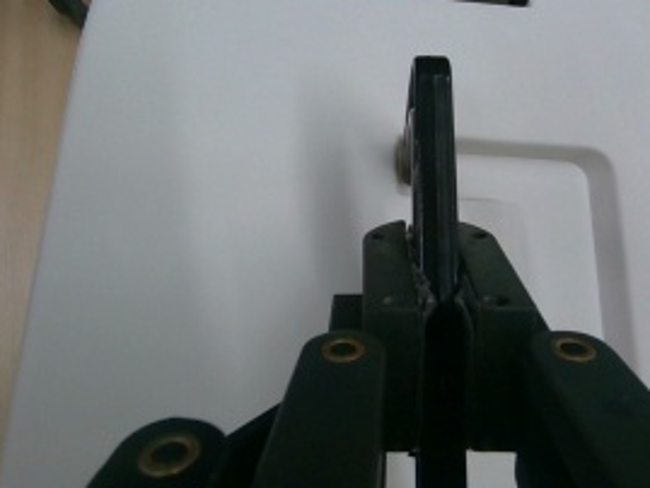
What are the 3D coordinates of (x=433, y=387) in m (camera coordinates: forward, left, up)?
(0.085, -0.018, -0.024)

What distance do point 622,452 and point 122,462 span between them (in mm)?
53

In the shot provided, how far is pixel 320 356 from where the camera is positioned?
73 mm

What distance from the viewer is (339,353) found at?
0.247ft

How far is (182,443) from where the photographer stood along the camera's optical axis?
2.47 inches

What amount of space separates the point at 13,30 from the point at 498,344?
0.43 meters

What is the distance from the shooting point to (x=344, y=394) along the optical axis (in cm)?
6.4

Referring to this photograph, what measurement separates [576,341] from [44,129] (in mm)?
376

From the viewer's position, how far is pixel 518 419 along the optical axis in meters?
0.08

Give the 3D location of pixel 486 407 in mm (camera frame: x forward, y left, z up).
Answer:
(78, -25, -25)

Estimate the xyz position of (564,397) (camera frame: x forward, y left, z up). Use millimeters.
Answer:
(60, -28, -18)

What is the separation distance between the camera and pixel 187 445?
0.205 ft

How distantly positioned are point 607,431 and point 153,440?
5.1 centimetres

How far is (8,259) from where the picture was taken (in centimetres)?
33.5

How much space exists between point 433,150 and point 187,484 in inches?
2.86

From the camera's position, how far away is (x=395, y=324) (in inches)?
3.10

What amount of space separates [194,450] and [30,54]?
1.318 feet

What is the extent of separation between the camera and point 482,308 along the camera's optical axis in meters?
0.08
